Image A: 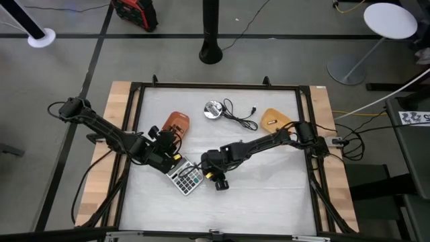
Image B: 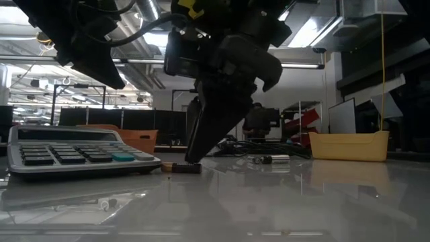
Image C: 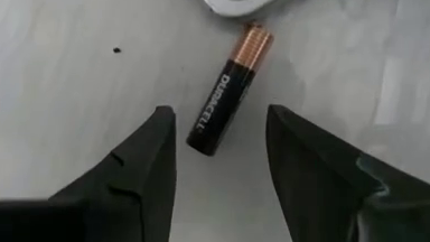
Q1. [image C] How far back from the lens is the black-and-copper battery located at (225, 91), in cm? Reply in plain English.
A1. Somewhere near 11.4 cm.

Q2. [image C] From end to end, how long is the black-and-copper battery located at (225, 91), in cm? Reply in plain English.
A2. Roughly 4.4 cm at its longest.

